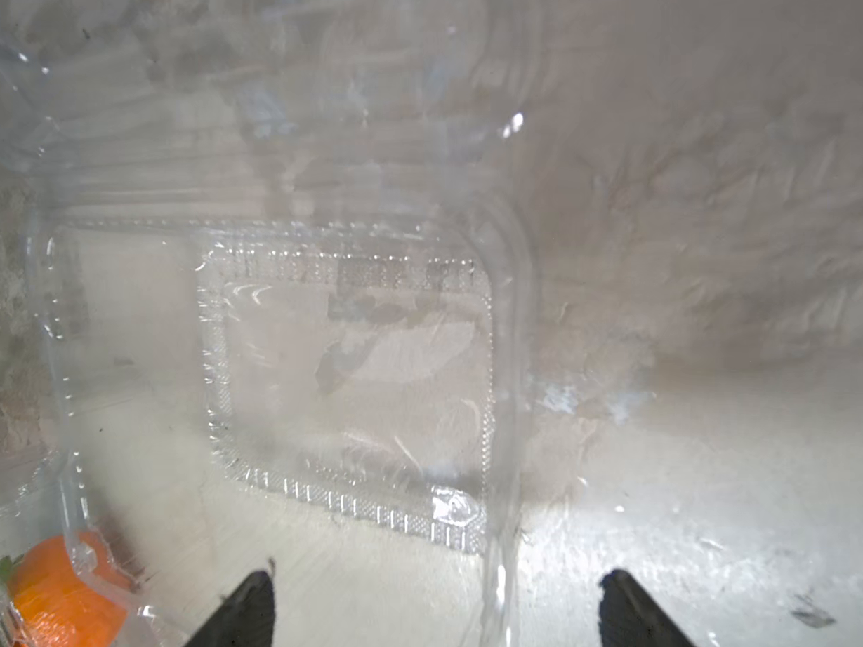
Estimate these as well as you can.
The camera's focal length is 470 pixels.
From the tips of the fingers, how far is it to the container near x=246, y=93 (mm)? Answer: 175 mm
